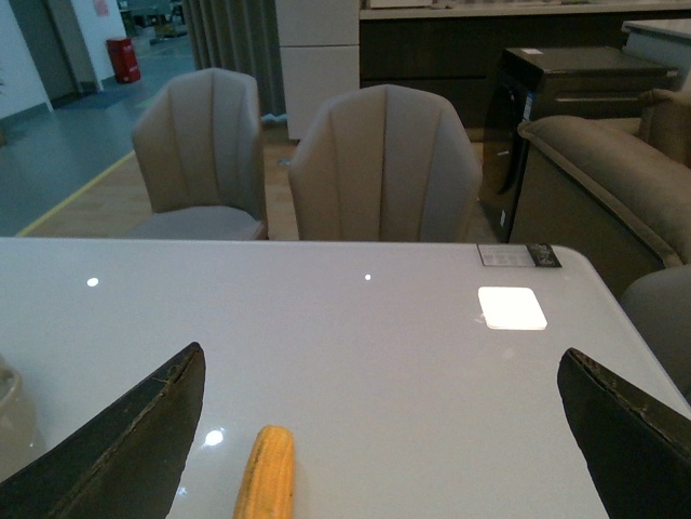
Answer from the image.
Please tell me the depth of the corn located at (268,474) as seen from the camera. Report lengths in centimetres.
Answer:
36.6 cm
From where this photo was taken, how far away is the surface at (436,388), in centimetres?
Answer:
53.4 cm
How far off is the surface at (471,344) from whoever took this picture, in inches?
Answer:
23.7 in
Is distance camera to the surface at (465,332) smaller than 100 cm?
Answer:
Yep
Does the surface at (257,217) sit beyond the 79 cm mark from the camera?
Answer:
Yep
